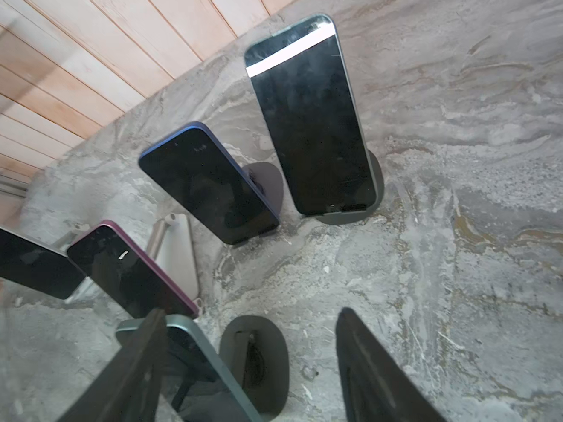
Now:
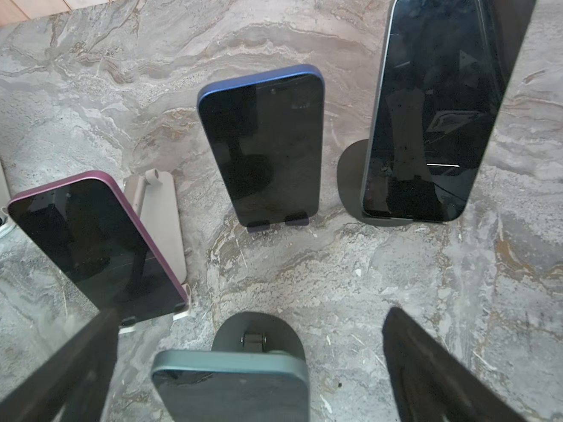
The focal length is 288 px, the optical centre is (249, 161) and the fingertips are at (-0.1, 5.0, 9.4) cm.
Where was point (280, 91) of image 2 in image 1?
[181, 143]
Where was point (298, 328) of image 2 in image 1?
[280, 325]
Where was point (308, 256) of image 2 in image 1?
[285, 262]
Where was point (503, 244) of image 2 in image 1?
[461, 219]
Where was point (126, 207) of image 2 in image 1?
[128, 241]
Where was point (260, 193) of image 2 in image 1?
[221, 215]
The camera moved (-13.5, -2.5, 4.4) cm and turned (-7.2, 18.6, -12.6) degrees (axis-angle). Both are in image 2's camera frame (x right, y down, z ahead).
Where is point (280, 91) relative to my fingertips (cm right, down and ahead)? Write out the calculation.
In image 1: (181, 143)
Lens distortion: small
Corrected for the turn = (181, 143) rotated by (7.2, -18.6, 12.6) degrees = (79, 72)
Shift in x = 79 - 280 = -201 px
Pixels from centre = 79 - 249 = -170 px
Depth = (focal length * move right - pixels from centre * move ahead) / shift = (288 * (-13.5) - (-170) * 4.4) / (-201) = (-3888 - (-748)) / (-201) = -3140 / (-201) = 15.6 cm
Right of the camera ≈ 1.7 cm
Down from the camera ≈ -3.6 cm
Offset = (right, down, depth) - fingertips = (1.7, -3.6, 15.6) - (-0.1, 5.0, 9.4) = (1.8, -8.6, 6.2) cm
Between the fingers? no
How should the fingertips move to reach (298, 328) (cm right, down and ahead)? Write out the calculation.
In image 1: (280, 325)
Lens distortion: small
Corrected for the turn = (280, 325) rotated by (7.2, -18.6, 12.6) degrees = (155, 278)
Shift in x = 155 - 298 = -143 px
Pixels from centre = 155 - 249 = -94 px
Depth = (focal length * move right - pixels from centre * move ahead) / shift = (288 * (-13.5) - (-94) * 4.4) / (-143) = (-3888 - (-413.6)) / (-143) = -3474.4 / (-143) = 24.3 cm
Right of the camera ≈ 4.2 cm
Down from the camera ≈ 13.3 cm
Offset = (right, down, depth) - fingertips = (4.2, 13.3, 24.3) - (-0.1, 5.0, 9.4) = (4.3, 8.3, 14.9) cm
Between the fingers? no
